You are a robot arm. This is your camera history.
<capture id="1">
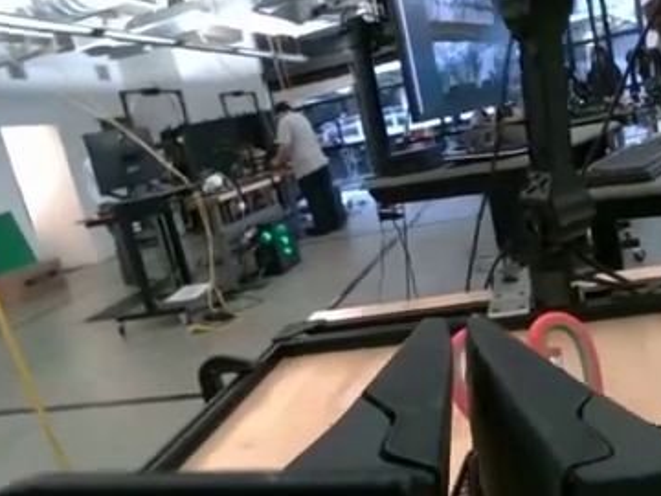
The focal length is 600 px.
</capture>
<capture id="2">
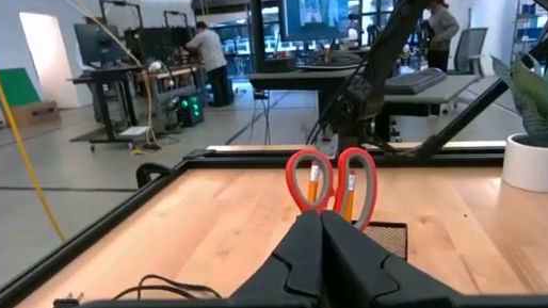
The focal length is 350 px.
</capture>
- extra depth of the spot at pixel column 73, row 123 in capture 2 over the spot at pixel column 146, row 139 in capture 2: 1.29 m.
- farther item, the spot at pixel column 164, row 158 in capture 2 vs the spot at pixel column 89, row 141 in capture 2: The spot at pixel column 89, row 141 in capture 2.
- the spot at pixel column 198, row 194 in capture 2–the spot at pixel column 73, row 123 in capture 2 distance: 5.65 m.
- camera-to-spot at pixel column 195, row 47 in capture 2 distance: 4.92 m.
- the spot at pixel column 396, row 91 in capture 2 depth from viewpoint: 1.09 m.
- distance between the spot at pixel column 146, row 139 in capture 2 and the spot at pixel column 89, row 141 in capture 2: 0.85 m.
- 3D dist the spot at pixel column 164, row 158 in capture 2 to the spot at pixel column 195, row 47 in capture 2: 2.15 m.
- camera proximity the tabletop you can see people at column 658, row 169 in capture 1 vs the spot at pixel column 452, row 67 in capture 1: The tabletop you can see people at column 658, row 169 in capture 1.
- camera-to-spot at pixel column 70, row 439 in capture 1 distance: 2.87 m.
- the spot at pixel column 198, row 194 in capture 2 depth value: 0.65 m.
